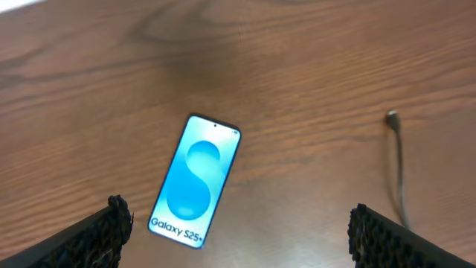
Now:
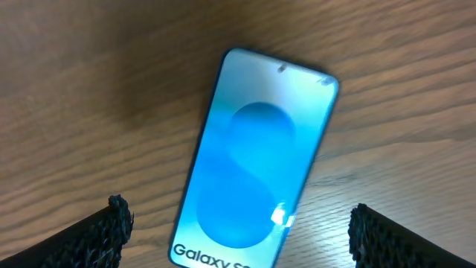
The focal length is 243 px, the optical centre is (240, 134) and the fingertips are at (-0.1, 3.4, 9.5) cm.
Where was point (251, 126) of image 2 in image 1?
[199, 152]
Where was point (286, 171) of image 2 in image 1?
[215, 176]
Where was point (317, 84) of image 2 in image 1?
[231, 133]
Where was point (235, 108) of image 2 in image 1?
[192, 143]
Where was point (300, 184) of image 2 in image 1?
[222, 184]
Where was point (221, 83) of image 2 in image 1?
[186, 131]
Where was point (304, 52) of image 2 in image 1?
[227, 119]
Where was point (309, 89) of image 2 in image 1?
[227, 135]
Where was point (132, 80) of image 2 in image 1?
[142, 127]
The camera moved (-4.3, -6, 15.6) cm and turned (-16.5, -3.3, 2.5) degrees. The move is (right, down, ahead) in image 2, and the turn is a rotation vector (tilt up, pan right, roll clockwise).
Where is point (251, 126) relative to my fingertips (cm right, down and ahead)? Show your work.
Match in image 1: (199, 152)
Lens distortion: small
Corrected for the turn = (199, 152) rotated by (16.5, 3.3, -2.5) degrees = (212, 83)
Shift in y = 83 − 126 = -43 px
Pixels from centre = 83 − 134 = -51 px
Depth = (focal length × move down − pixels from centre × move ahead) ÷ shift = (243 × (-6) − (-51) × 15.6) ÷ (-43) = (-1458 − (-795.6)) ÷ (-43) = -662.4 ÷ (-43) = 15.4 cm
Right of the camera = (x − centre x) × depth ÷ focal length = (251 − 240) × 15.4 ÷ 243 = 0.7 cm
Down from the camera = (y − centre y) × depth ÷ focal length = (126 − 134) × 15.4 ÷ 243 = -0.5 cm
From the fingertips = (right, down, depth) − fingertips = (0.7, -0.5, 15.4) − (-0.1, 3.4, 9.5) = (0.8, -3.9, 5.9) cm
Is that point where the fingertips would close? no
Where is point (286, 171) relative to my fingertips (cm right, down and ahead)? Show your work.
Match in image 1: (215, 176)
Lens distortion: small
Corrected for the turn = (215, 176) rotated by (16.5, 3.3, -2.5) degrees = (230, 106)
Shift in y = 106 − 171 = -65 px
Pixels from centre = 106 − 134 = -28 px
Depth = (focal length × move down − pixels from centre × move ahead) ÷ shift = (243 × (-6) − (-28) × 15.6) ÷ (-65) = (-1458 − (-436.8)) ÷ (-65) = -1021.2 ÷ (-65) = 15.7 cm
Right of the camera = (x − centre x) × depth ÷ focal length = (286 − 240) × 15.7 ÷ 243 = 3.0 cm
Down from the camera = (y − centre y) × depth ÷ focal length = (171 − 134) × 15.7 ÷ 243 = 2.4 cm
From the fingertips = (right, down, depth) − fingertips = (3.0, 2.4, 15.7) − (-0.1, 3.4, 9.5) = (3.1, -1.0, 6.2) cm
Is that point where the fingertips would close? no
